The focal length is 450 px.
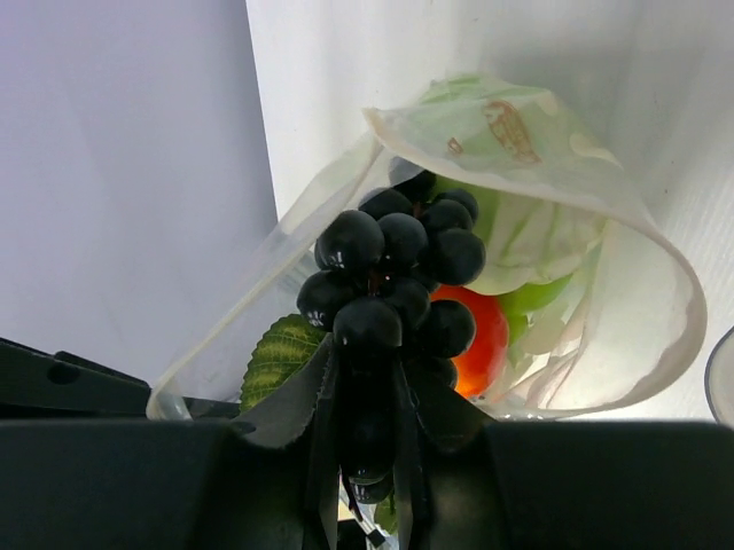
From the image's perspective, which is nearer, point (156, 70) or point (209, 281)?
point (156, 70)

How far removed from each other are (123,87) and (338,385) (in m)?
0.603

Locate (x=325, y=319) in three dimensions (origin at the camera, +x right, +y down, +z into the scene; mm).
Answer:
(-13, 11, 127)

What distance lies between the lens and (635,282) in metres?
0.266

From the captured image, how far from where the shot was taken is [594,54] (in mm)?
256

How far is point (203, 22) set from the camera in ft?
1.900

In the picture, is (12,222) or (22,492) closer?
(22,492)

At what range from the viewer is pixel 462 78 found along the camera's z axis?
1.056ft

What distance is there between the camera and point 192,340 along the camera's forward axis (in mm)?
772

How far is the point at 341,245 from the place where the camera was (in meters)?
0.122

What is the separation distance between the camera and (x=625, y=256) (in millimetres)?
264

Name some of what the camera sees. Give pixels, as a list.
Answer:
- green leaf (275,358)

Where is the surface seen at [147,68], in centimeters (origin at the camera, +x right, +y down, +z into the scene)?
(-28.4, -26.8, 56.2)

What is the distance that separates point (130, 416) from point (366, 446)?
9.7 centimetres

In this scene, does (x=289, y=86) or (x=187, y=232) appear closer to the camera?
(x=289, y=86)

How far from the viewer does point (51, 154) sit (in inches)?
21.20

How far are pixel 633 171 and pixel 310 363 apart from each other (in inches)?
9.56

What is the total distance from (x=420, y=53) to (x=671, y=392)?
1.012ft
